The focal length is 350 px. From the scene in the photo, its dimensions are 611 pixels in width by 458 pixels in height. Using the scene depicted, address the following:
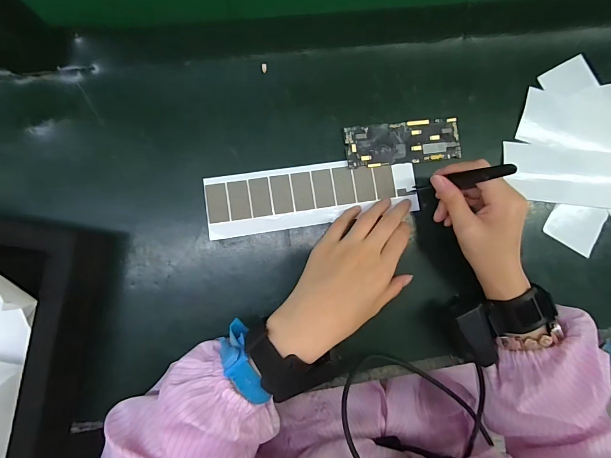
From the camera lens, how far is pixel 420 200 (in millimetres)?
368

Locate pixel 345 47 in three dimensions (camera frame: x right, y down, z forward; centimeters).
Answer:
(4.4, -19.8, 38.2)

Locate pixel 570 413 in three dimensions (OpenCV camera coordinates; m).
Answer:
(0.231, 0.161, 0.292)

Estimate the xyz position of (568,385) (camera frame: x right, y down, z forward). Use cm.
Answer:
(23.5, 14.0, 30.0)

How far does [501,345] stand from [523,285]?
64mm

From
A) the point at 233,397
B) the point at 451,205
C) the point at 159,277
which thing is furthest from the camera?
the point at 159,277

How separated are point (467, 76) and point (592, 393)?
1.091 feet

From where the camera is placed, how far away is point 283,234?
0.366m

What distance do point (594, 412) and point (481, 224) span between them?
18.7 centimetres

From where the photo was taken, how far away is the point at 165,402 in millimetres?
286

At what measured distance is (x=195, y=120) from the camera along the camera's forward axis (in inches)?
14.61

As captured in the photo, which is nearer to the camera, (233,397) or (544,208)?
(233,397)

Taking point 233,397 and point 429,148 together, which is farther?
point 429,148

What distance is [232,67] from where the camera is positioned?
14.76 inches

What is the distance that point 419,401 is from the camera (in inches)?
16.32

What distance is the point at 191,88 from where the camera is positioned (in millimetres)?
373

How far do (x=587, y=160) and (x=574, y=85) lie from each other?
8.9 centimetres

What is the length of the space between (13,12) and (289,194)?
0.904 feet

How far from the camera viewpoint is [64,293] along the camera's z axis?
0.315 metres

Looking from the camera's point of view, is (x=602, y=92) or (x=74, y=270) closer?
(x=74, y=270)

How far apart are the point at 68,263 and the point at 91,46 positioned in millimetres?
220

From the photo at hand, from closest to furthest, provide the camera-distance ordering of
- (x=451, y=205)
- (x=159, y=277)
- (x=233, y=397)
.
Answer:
1. (x=233, y=397)
2. (x=451, y=205)
3. (x=159, y=277)

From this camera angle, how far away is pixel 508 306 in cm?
31.3
